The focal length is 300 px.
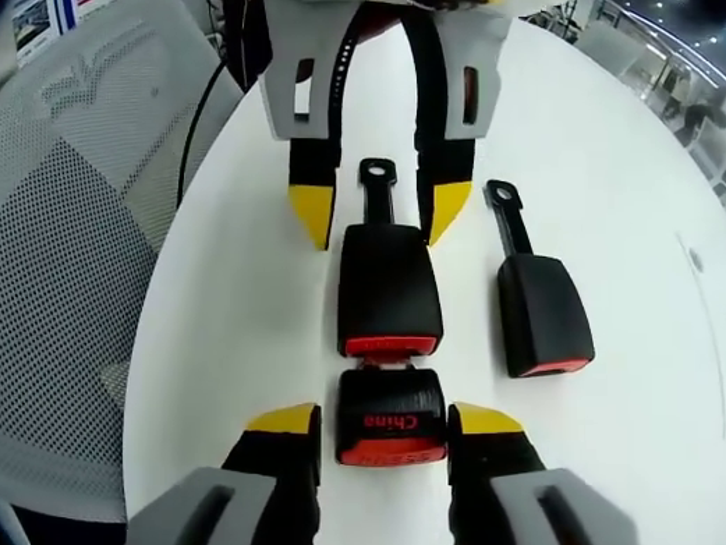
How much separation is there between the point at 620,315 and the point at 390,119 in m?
0.278

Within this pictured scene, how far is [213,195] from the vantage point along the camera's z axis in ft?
0.679

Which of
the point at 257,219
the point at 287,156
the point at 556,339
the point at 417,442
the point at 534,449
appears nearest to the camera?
the point at 534,449

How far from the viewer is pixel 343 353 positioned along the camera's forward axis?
13.9 centimetres

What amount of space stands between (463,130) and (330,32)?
6.9 cm

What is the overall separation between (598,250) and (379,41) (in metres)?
0.498

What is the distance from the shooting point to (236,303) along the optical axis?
16.4cm

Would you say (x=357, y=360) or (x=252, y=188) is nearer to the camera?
(x=357, y=360)

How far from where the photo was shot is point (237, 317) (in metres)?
0.160

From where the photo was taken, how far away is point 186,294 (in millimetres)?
164

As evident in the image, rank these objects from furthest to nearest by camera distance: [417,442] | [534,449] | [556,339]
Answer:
[556,339] → [417,442] → [534,449]

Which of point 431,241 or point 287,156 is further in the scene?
point 287,156

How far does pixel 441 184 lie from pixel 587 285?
0.154m

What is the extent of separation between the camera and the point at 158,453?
114 millimetres

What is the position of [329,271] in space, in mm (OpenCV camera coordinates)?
(-20, -1, 178)

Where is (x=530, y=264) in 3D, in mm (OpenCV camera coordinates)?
(100, -6, 158)

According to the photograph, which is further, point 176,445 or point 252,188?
point 252,188

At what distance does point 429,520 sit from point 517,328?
0.377 feet

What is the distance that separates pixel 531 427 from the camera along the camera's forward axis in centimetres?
13.2

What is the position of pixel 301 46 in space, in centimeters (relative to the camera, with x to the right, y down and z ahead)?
(-2.3, -8.2, 8.3)

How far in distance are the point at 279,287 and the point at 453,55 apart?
0.150 metres

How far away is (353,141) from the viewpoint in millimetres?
245

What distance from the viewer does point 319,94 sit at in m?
0.098
